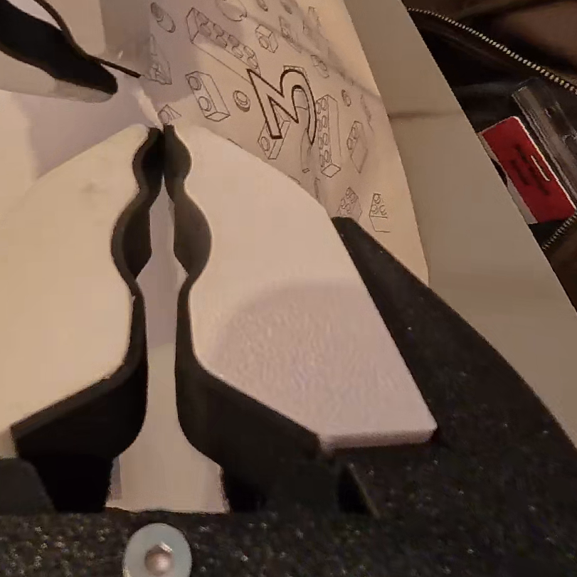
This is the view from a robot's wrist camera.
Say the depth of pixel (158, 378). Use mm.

273

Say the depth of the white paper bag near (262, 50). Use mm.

157

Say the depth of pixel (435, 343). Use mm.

83

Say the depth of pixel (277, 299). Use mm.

84

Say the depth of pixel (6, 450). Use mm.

62

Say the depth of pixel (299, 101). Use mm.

169

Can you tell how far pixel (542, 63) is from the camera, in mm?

265

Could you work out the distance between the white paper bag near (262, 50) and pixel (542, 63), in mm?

161

